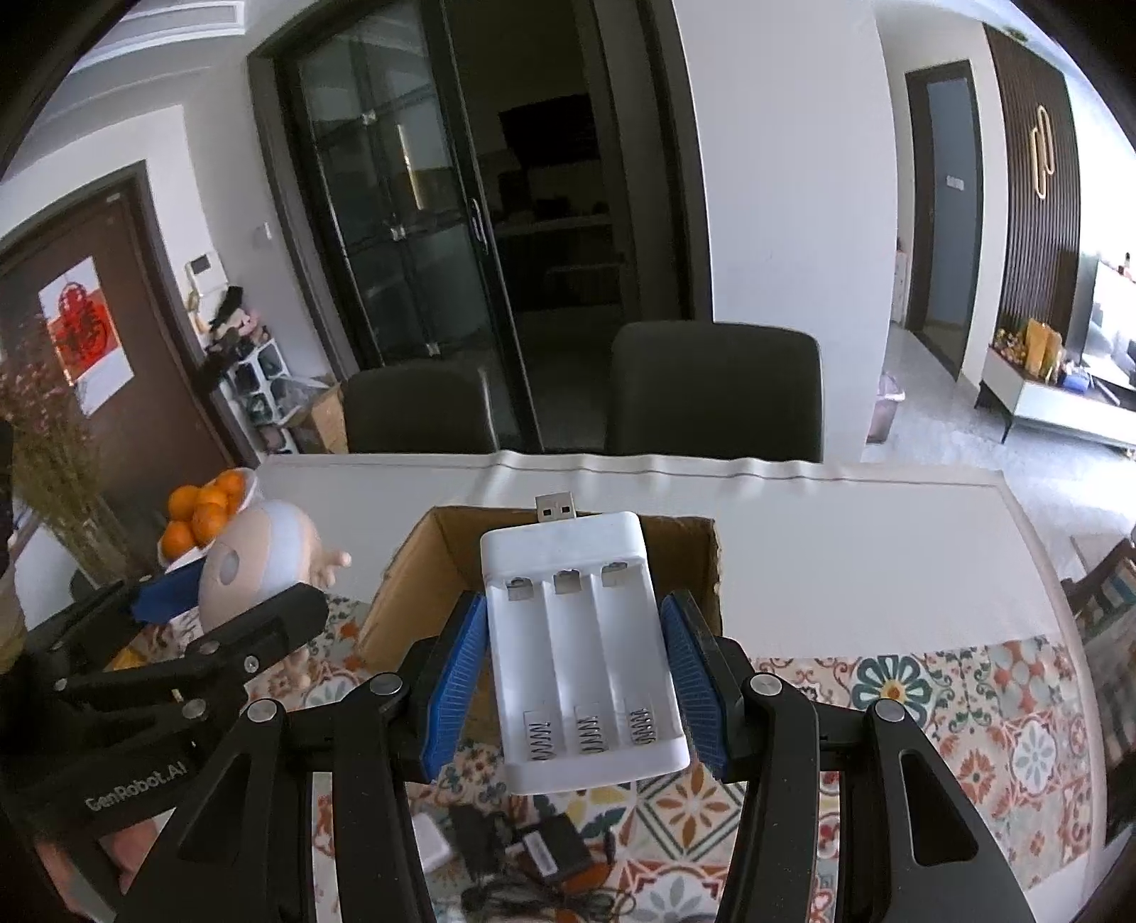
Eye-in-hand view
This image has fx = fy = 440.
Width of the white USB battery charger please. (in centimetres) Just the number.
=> 4.4
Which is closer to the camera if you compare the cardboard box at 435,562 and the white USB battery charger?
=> white USB battery charger
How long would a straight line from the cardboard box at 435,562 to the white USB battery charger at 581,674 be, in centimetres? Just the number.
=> 29.3
